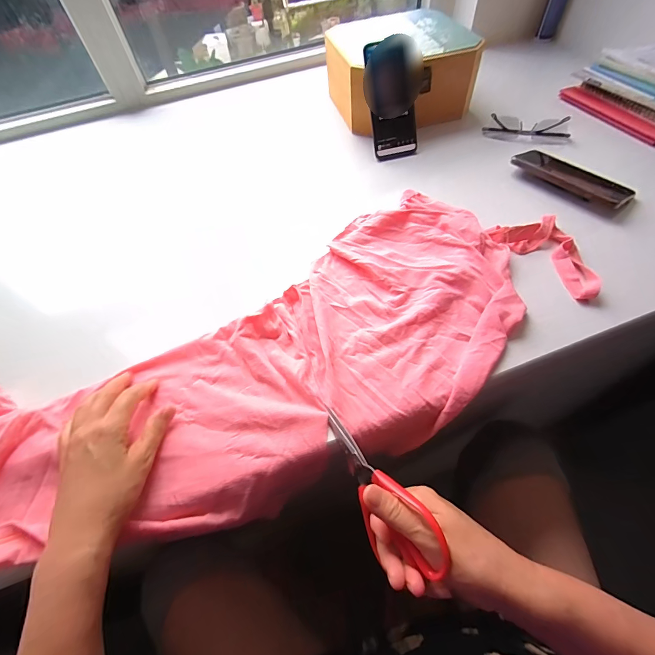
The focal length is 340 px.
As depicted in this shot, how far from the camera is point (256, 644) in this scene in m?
0.449

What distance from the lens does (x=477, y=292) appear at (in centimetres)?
39.2

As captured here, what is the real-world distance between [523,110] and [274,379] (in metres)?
1.138

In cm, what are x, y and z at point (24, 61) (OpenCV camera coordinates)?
(-106.8, -94.0, 120.0)

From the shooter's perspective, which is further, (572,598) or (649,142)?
(649,142)

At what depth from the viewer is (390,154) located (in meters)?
0.601

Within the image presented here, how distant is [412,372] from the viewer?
360 mm

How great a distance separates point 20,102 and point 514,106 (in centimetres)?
169.4

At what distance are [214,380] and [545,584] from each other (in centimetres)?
33.1

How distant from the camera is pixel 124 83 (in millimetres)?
766

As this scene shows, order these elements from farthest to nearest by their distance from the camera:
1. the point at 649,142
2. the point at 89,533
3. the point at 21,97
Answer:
the point at 21,97 > the point at 649,142 > the point at 89,533

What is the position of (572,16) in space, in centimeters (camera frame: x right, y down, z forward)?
(58.1, -73.7, 80.6)

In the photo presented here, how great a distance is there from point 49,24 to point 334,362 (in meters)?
1.698

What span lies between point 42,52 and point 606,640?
196.8cm

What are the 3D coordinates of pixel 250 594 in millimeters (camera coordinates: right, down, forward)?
(-109, 378, 480)

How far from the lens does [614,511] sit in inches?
41.80

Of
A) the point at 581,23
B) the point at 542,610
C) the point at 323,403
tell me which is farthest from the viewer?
the point at 581,23

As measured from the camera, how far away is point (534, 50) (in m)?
0.909

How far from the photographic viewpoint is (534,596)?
0.752 ft

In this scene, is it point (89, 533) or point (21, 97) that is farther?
point (21, 97)

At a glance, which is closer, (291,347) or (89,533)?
(89,533)

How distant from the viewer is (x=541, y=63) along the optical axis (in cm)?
90.9

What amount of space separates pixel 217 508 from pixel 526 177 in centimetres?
62.5
